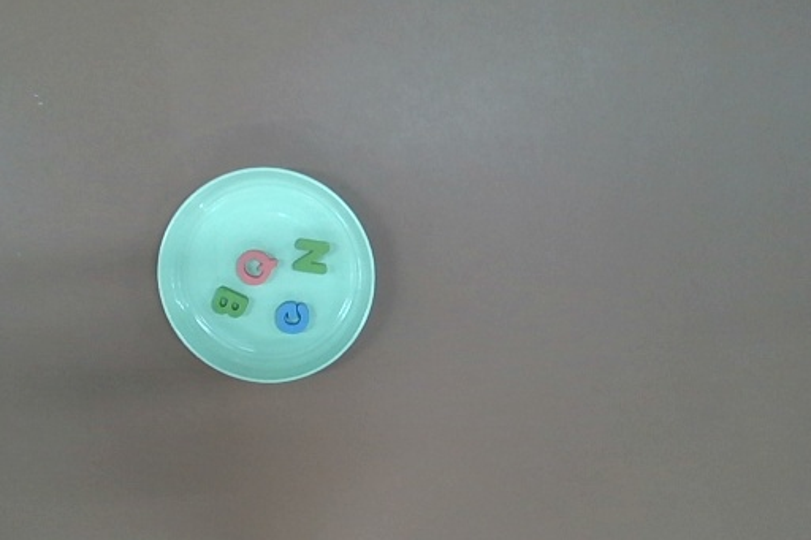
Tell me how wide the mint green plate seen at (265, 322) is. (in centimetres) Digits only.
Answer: 19.7
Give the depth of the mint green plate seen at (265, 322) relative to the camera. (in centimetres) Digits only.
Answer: 59.2
